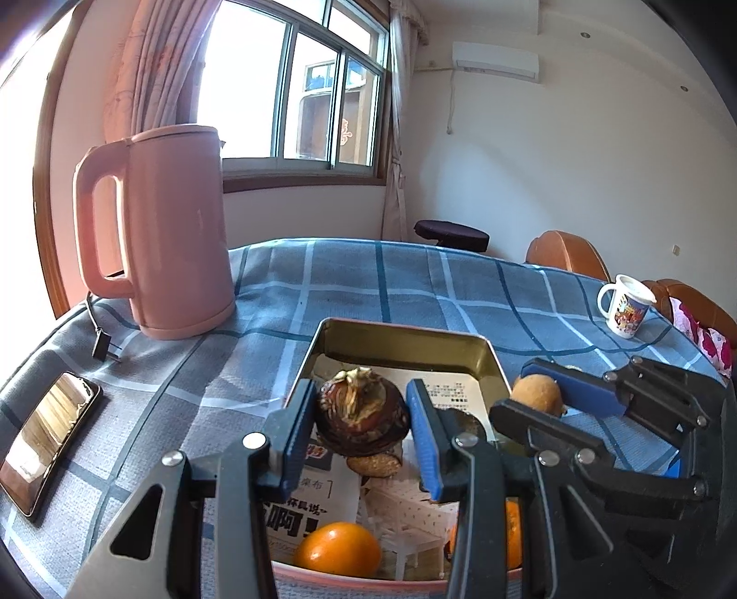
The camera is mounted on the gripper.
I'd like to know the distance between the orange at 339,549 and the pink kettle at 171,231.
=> 29.4 cm
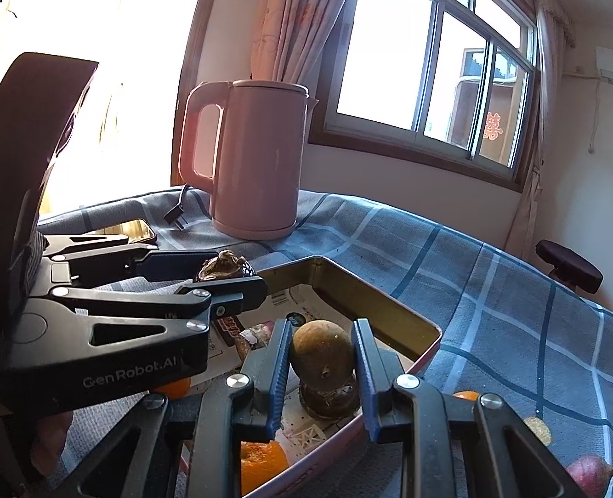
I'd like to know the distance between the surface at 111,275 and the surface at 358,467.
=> 18.2 cm
